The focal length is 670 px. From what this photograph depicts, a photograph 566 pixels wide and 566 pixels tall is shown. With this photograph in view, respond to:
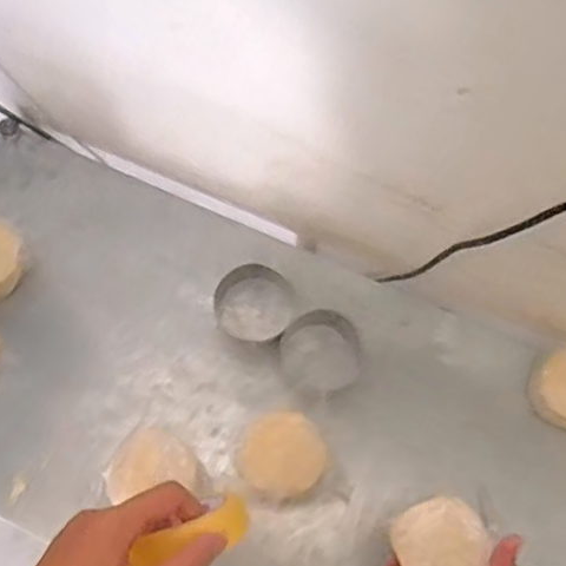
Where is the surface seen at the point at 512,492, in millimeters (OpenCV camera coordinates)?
(226, 207, 663)

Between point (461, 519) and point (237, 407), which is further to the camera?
point (237, 407)

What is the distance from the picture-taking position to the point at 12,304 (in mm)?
712

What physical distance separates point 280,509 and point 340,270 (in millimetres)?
274

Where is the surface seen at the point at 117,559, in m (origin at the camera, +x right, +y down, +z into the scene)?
(-0.094, 0.156, 0.369)

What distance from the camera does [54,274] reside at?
738mm

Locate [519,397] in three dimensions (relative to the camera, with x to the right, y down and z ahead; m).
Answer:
(0.242, 0.118, 0.694)

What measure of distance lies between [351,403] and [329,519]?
119 millimetres

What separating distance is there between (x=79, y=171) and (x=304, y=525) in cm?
47.2

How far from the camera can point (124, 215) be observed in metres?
0.77

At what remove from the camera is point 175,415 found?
674mm

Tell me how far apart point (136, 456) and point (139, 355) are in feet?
0.47

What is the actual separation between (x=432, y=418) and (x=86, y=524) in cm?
40.6

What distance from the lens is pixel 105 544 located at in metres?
0.37

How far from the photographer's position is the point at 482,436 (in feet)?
2.23

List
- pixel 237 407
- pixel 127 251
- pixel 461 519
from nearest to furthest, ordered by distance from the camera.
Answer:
1. pixel 461 519
2. pixel 237 407
3. pixel 127 251

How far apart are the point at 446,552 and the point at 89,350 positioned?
15.97 inches

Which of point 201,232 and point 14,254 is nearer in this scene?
point 14,254

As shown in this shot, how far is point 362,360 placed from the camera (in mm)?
712

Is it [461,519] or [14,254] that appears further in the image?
[14,254]

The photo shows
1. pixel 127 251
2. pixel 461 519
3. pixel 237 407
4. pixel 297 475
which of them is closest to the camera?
pixel 461 519

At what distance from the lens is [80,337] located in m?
0.71

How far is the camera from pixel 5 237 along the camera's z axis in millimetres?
685
